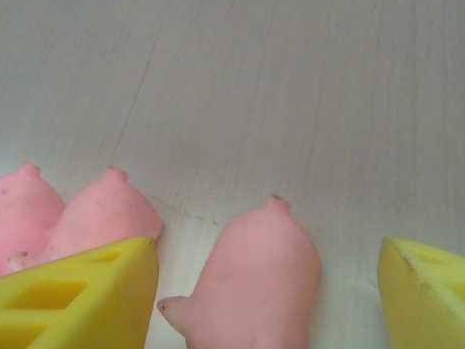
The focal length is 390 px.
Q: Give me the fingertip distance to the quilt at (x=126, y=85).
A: not in the image
